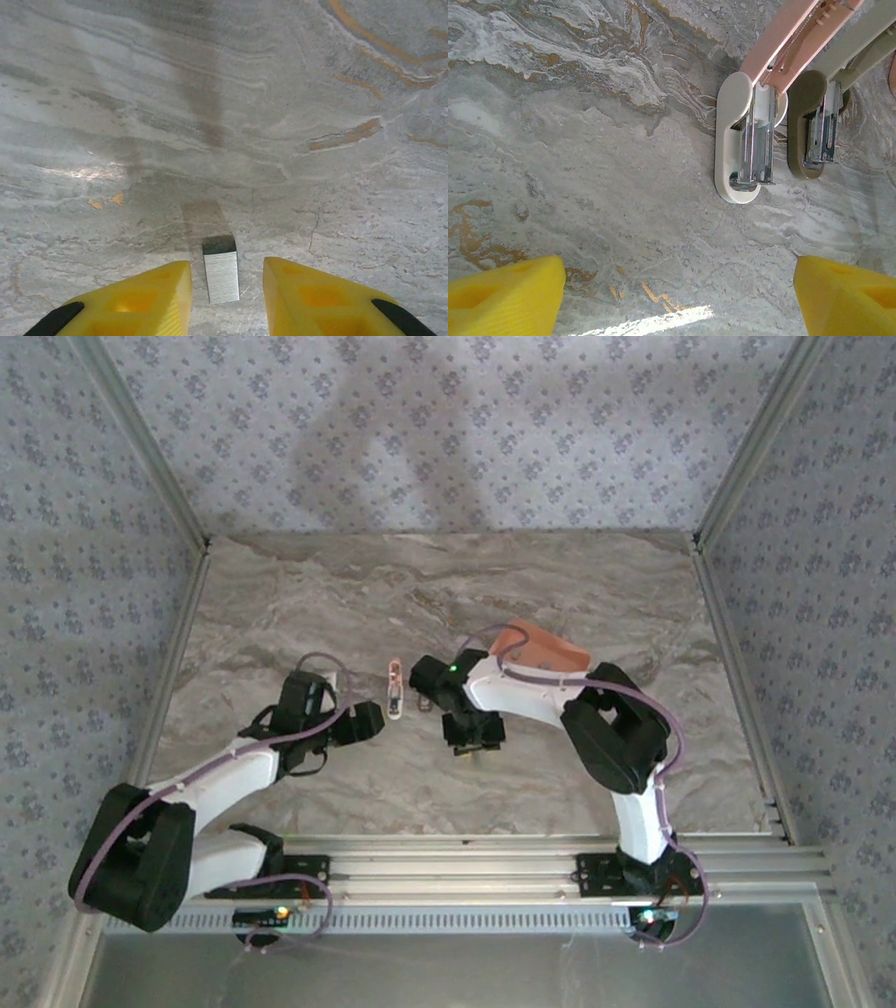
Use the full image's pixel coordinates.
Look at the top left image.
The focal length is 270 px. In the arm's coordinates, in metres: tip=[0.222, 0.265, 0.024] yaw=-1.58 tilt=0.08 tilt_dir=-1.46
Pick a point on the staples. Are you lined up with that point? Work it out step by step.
Staples: pixel (222, 276)
Where the gripper would land: (224, 247)
Offset right in the image: about -0.001 m
Offset up in the image: about -0.014 m
Image right, in the arm's axes = (cos(yaw), sin(yaw)) = (cos(-1.58), sin(-1.58)) = (-0.009, -1.000)
Image up, in the arm's axes = (-sin(yaw), cos(yaw)) = (1.000, -0.009)
Move = offset right * image right + offset up * image up = -0.001 * (-0.009, -1.000) + (-0.014) * (1.000, -0.009) = (-0.014, 0.001) m
New position = tip + move = (0.222, 0.265) + (-0.014, 0.001) = (0.208, 0.266) m
Length of the move = sqrt((-0.014)^2 + 0.001^2) = 0.014 m
Lined up (within 0.02 m)? 0.014 < 0.02, so yes
